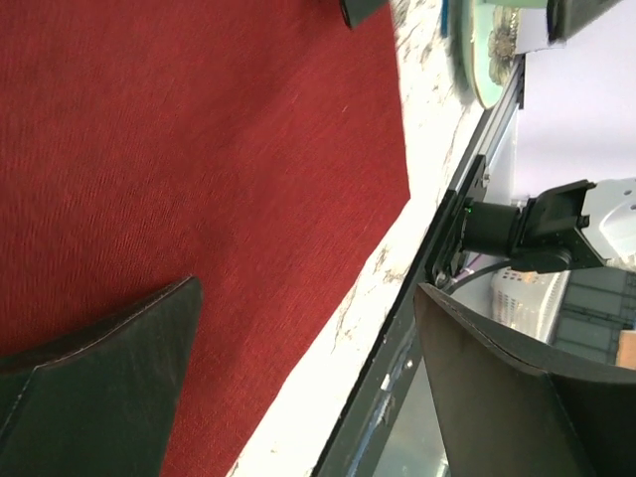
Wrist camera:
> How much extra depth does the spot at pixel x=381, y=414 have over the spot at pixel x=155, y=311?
27.5 cm
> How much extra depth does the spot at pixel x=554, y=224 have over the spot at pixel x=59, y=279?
26.8 cm
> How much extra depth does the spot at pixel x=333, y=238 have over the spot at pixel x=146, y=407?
12.8 cm
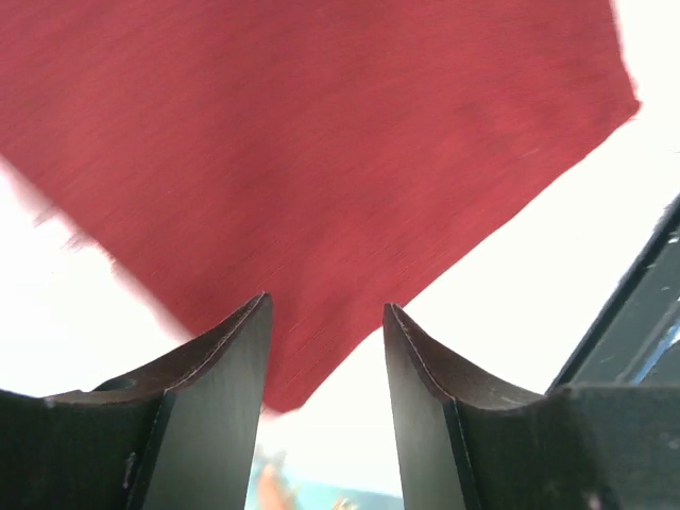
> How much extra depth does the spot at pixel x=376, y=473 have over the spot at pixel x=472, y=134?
7.2 cm
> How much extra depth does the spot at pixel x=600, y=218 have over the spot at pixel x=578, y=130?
3.7 cm
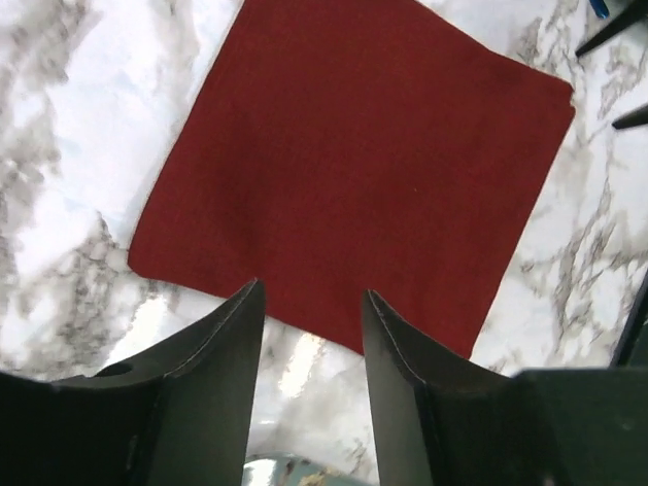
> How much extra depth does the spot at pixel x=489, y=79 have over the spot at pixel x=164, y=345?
21.7 cm
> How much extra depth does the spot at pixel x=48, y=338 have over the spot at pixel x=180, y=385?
17.2 cm
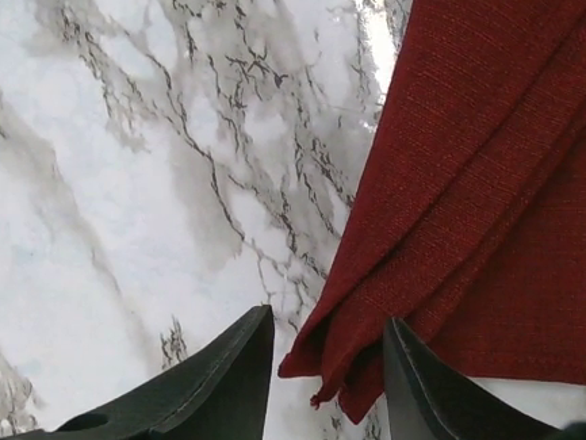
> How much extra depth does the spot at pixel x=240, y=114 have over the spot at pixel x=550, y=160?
5.5 cm
